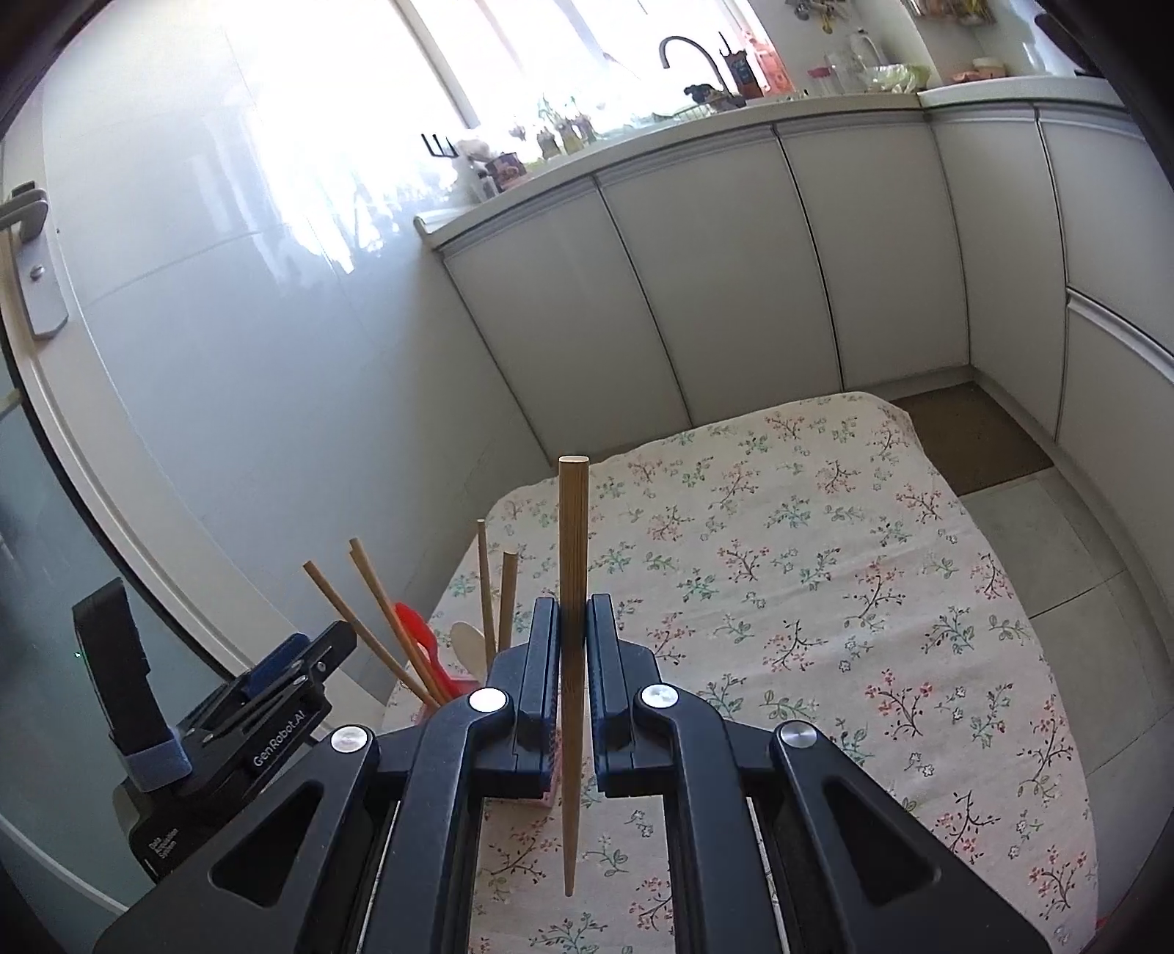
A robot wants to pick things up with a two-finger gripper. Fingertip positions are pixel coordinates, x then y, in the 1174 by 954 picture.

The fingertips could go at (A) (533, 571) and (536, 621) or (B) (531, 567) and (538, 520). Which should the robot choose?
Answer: A

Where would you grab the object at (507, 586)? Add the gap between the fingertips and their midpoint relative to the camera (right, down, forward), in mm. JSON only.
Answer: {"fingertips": [[488, 630], [544, 567]], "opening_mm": 48, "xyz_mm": [-31, 55, 239]}

